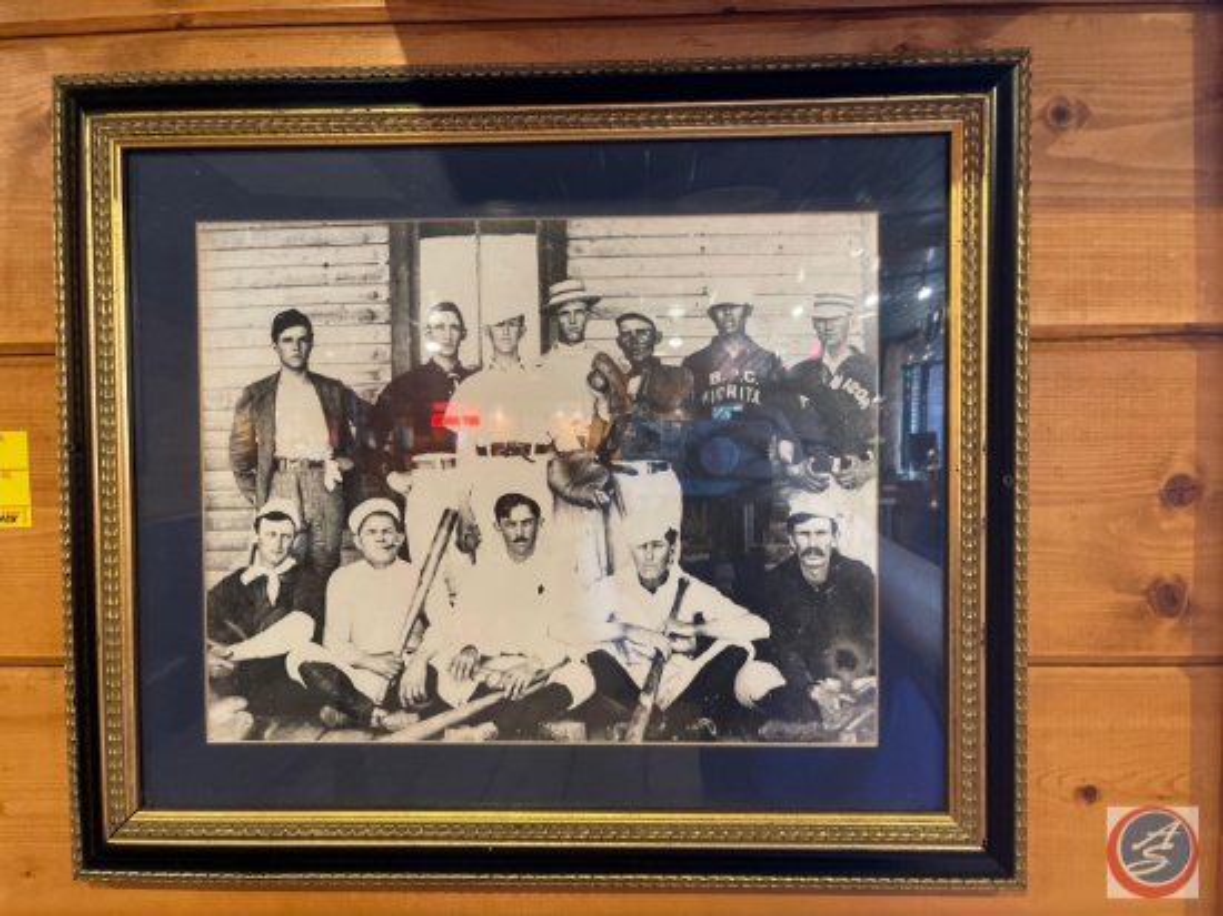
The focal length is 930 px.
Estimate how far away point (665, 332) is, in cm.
64.6
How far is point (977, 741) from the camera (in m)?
0.646
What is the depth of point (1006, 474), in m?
0.637
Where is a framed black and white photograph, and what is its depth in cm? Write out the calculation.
Pixel: (545, 472)
Endpoints: (65, 479), (1019, 472)
Apparent span = sqrt((1019 - 65)^2 + (479 - 472)^2) = 954 px
True span: about 67.0 cm
Distance = focal length * true span / apparent span = 930 * 67.0 / 954 = 65.3 cm
